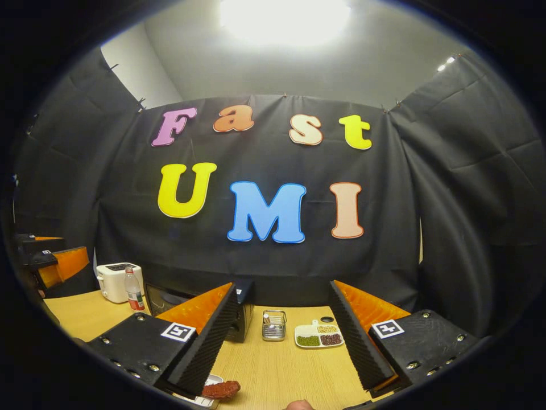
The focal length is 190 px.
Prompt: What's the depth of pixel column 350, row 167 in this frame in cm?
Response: 82.5

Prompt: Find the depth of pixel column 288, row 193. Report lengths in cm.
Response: 80.7

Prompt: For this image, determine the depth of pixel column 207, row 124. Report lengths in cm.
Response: 91.9

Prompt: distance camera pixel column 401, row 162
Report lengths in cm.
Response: 80.1

